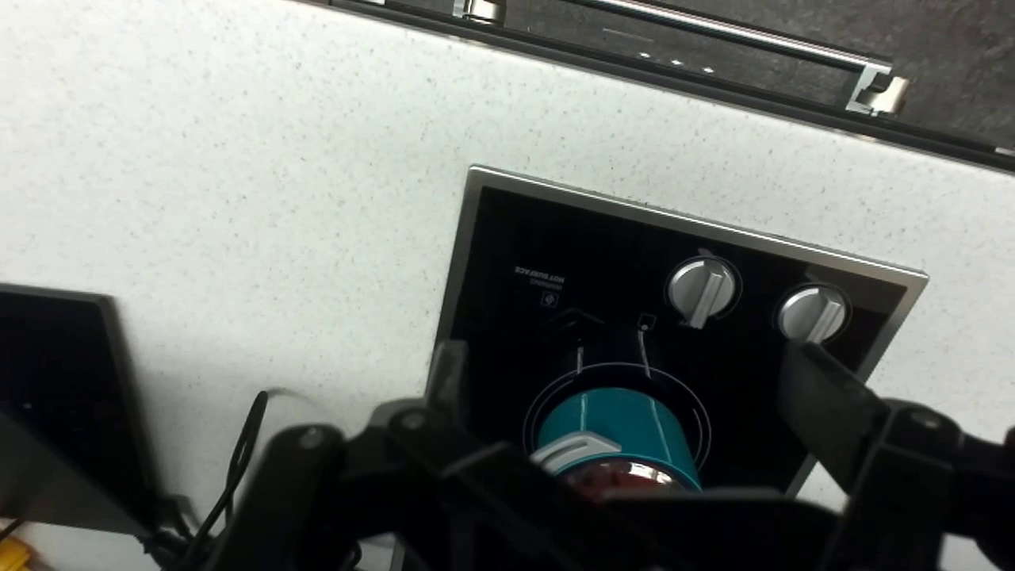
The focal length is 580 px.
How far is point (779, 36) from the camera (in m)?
0.578
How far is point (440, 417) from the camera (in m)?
0.116
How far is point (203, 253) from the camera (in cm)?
41.0
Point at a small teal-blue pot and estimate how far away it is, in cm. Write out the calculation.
Pixel: (618, 413)
Opposite edges: (540, 425), (685, 441)
Apparent size = √((685 - 540)² + (441 - 425)²) = 146 px
True size ≈ 10.0 cm
Distance = focal length · true size / apparent size = 580 · 10.0 / 146 = 39.7 cm
